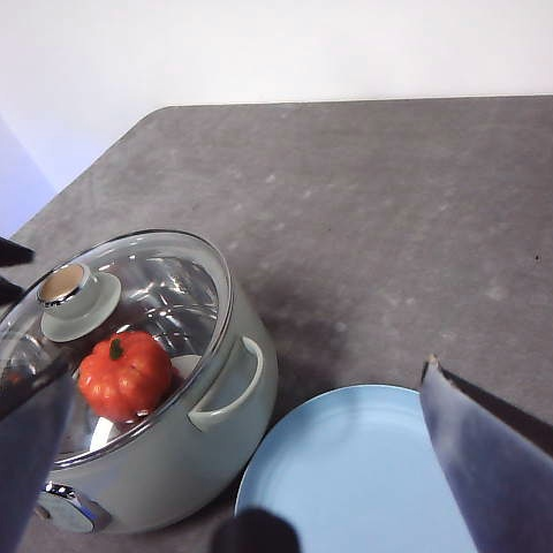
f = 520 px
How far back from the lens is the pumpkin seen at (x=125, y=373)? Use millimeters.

It's about 430 mm away.

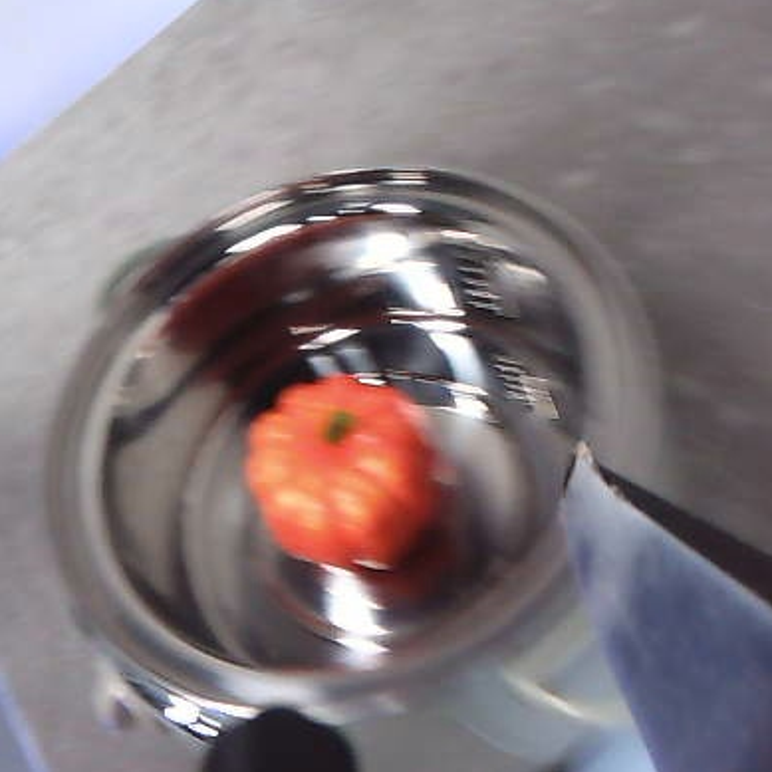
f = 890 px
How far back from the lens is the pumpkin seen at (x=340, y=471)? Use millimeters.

It's about 350 mm away.

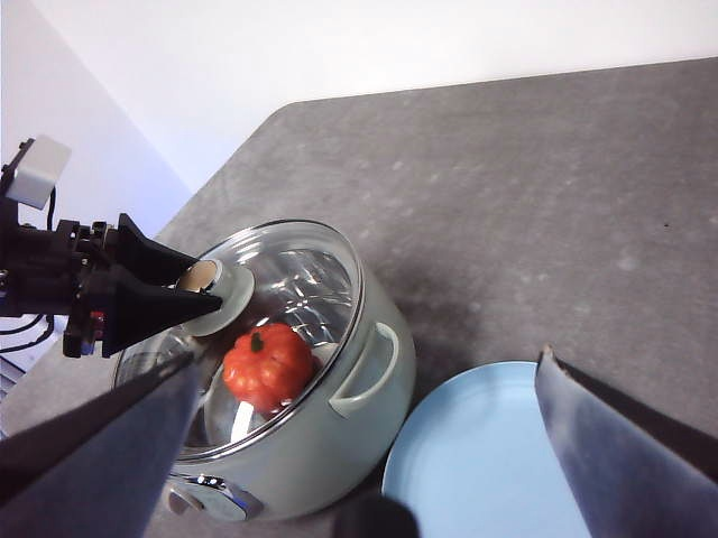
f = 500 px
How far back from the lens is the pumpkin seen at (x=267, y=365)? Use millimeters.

It's about 430 mm away.

